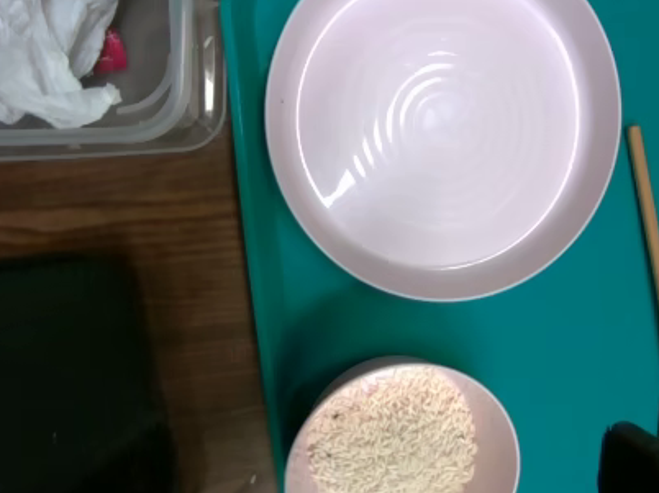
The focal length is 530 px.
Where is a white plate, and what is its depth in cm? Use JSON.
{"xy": [445, 100], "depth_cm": 28.3}
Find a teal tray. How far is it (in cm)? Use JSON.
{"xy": [558, 341], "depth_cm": 32.3}
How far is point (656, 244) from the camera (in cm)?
31.9
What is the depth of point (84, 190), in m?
0.262
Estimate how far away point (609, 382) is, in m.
0.335
